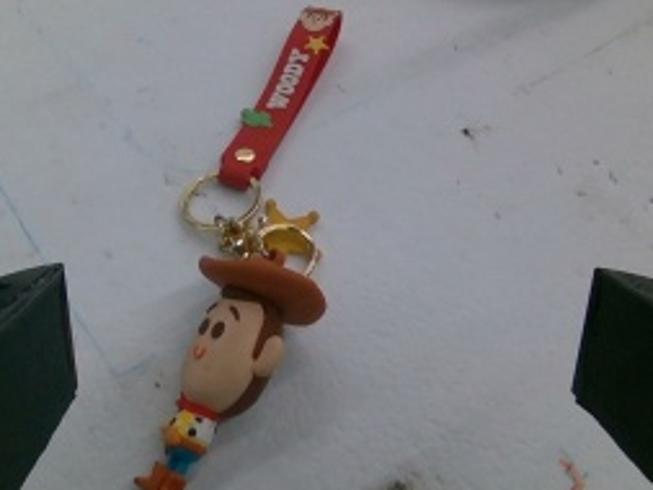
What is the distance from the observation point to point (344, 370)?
0.176 meters

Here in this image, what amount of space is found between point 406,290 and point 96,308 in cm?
10.4

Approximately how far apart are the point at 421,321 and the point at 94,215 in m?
0.123

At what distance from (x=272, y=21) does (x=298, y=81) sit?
5.7 cm

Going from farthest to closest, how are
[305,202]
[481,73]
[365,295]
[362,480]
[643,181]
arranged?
[481,73]
[643,181]
[305,202]
[365,295]
[362,480]

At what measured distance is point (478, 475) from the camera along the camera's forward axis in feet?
0.531

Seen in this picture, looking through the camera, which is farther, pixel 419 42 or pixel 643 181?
pixel 419 42

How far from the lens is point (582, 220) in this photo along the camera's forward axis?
0.221 m

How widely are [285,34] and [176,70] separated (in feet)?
0.187

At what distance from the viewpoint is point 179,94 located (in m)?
0.242

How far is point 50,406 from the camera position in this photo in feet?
0.264

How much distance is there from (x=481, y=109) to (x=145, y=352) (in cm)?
17.5

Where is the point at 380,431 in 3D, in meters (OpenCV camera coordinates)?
(0.016, 0.055, 0.166)

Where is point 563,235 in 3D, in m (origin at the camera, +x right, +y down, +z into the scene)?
(0.087, -0.003, 0.216)

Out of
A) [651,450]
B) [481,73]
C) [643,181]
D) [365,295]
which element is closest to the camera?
[651,450]

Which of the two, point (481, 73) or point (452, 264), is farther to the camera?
point (481, 73)

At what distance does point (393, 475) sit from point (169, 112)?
0.167 metres

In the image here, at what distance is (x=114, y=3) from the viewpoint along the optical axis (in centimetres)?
27.6

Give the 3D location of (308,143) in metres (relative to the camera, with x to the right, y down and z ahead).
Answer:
(-0.008, -0.042, 0.232)

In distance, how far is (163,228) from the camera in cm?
20.0

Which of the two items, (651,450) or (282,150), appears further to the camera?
(282,150)

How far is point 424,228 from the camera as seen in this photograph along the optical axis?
0.212 metres

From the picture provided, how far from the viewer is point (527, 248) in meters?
0.211
